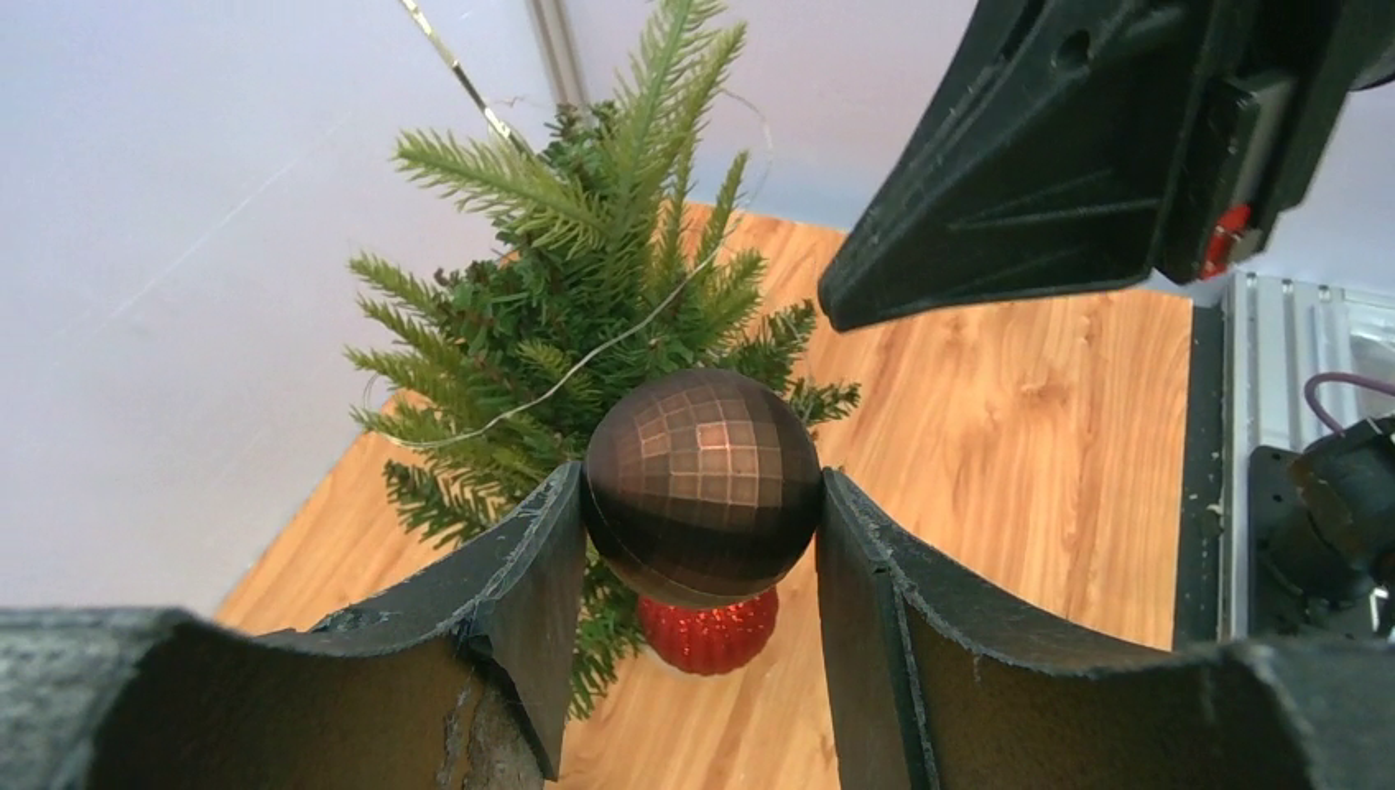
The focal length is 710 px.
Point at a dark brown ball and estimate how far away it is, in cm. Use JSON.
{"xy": [704, 476], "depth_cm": 12.4}
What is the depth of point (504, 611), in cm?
7.9
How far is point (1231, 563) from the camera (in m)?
0.525
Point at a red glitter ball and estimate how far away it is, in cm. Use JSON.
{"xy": [709, 641], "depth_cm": 26.7}
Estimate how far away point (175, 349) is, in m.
0.507
